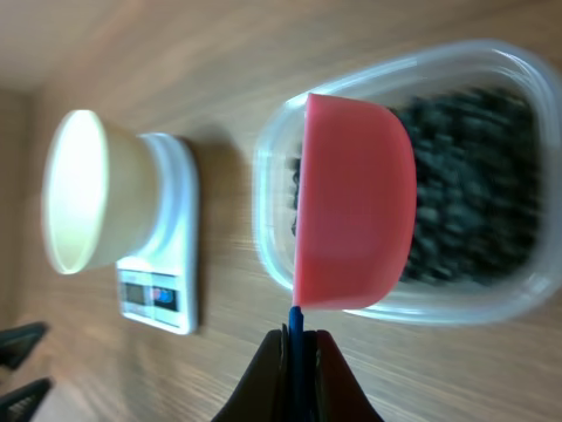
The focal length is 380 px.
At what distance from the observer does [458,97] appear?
0.176m

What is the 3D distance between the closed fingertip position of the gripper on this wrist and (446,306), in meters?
0.089

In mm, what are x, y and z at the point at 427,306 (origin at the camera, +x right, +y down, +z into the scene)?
(64, 42, 162)

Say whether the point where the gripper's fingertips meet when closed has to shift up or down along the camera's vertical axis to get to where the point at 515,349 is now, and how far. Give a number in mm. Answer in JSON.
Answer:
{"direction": "down", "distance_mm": 40}

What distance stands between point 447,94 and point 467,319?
0.345 feet

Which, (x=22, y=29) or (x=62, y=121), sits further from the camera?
(x=62, y=121)

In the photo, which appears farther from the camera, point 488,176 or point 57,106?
point 57,106

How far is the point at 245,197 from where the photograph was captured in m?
0.364

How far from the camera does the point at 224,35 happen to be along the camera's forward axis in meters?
0.406

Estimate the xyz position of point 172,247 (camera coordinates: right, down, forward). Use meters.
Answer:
(-0.113, 0.039, 0.405)

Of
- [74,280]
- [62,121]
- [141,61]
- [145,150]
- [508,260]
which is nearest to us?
[508,260]

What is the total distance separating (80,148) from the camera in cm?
45.0

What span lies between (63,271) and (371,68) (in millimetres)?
356

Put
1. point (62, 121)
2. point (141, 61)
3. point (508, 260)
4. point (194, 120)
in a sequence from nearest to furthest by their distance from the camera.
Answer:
point (508, 260) → point (194, 120) → point (141, 61) → point (62, 121)

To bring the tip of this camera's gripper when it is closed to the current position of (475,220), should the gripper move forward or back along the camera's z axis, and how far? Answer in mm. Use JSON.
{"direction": "forward", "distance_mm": 73}

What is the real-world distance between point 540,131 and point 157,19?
20.35 inches

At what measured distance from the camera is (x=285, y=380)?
72 mm

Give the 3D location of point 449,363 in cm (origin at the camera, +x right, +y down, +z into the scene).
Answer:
(10.0, 9.1, 22.0)

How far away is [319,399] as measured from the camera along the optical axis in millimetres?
65

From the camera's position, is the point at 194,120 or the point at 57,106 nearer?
the point at 194,120

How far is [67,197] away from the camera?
46.6 centimetres

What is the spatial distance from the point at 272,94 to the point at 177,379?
0.325 m

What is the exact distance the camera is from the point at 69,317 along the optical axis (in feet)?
2.269

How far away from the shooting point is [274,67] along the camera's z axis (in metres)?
0.347

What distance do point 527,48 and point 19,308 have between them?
44.14 inches

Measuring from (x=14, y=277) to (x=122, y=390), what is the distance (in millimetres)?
666

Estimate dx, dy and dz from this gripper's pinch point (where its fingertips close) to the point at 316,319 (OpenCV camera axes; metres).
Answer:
(0.023, 0.049, 0.199)
